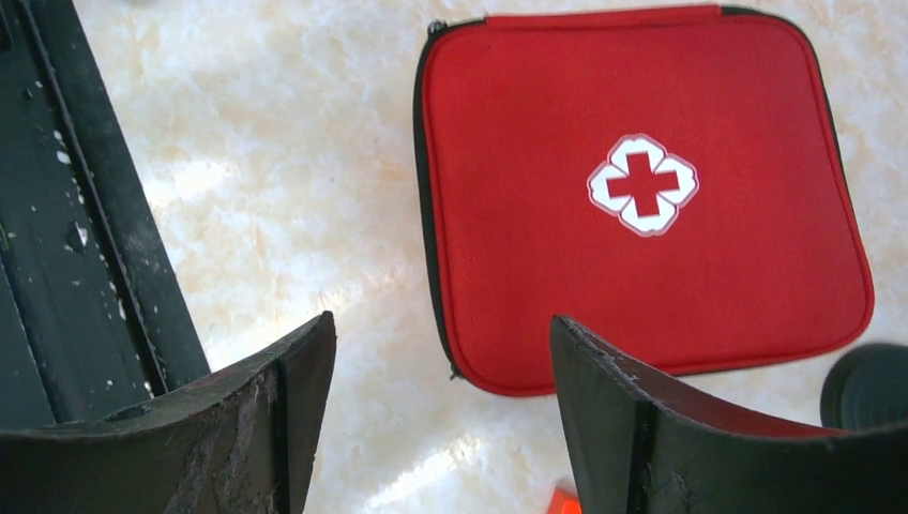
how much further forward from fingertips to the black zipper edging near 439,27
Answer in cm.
Approximately 21.0 cm.

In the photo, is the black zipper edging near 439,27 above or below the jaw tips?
Above.

